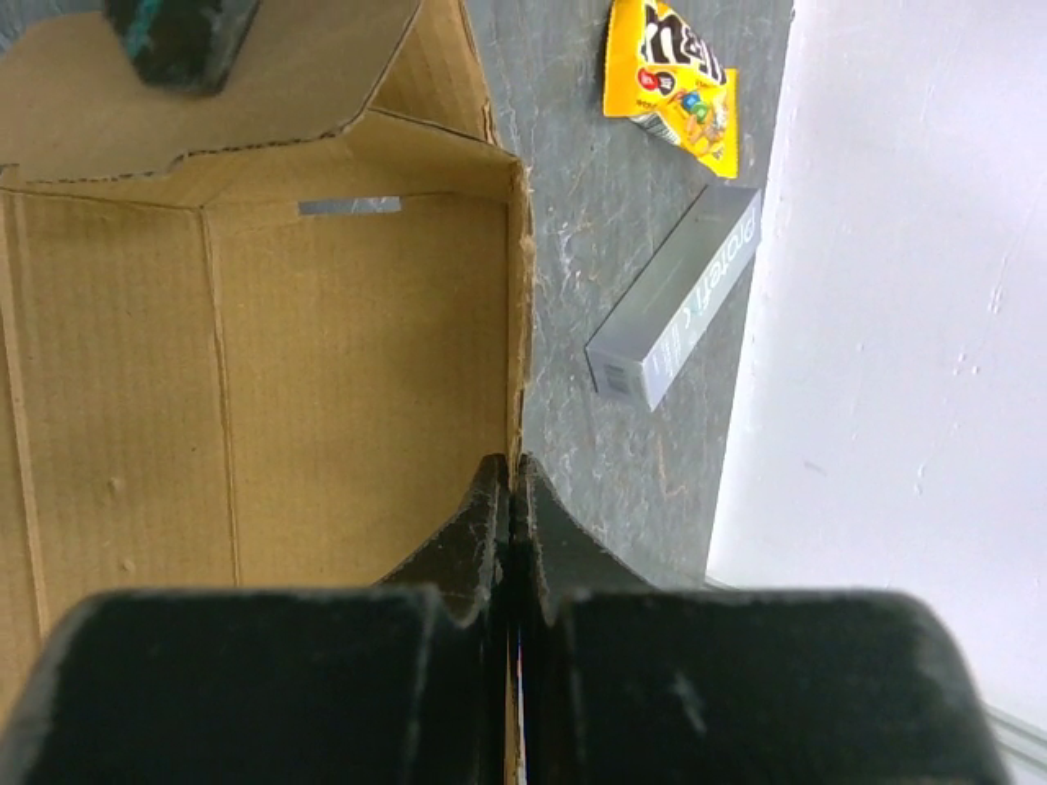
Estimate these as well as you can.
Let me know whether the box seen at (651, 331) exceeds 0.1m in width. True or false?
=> false
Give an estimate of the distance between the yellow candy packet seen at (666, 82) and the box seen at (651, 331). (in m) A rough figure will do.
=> Roughly 0.13m.
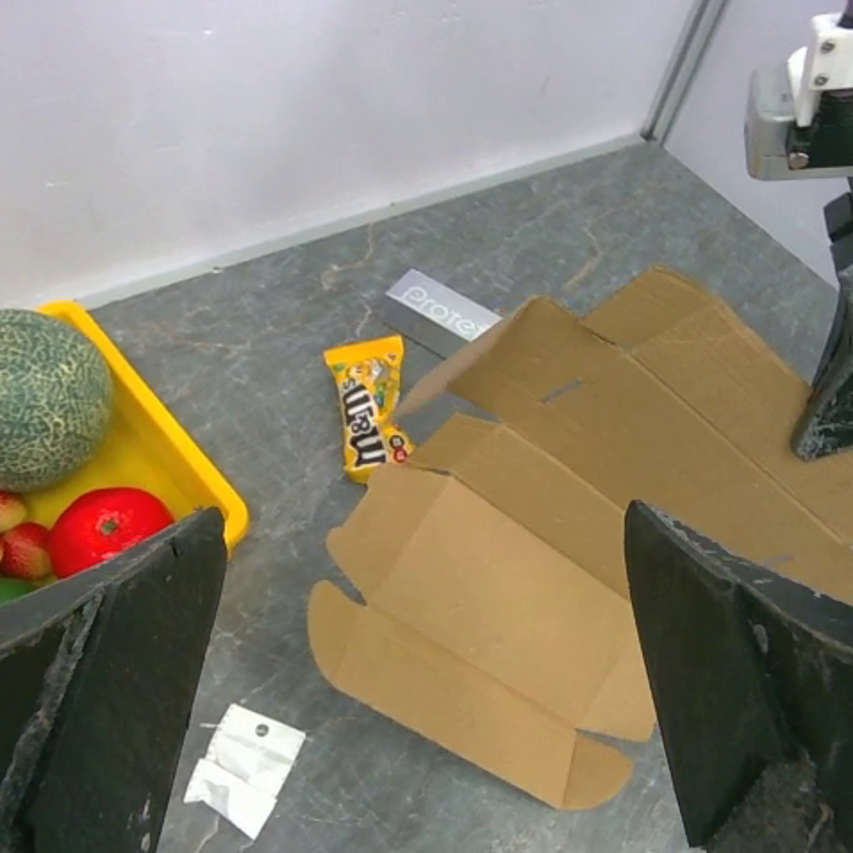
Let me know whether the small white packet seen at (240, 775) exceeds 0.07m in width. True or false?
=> false
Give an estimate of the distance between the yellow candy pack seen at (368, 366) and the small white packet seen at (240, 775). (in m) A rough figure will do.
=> Roughly 0.31m.
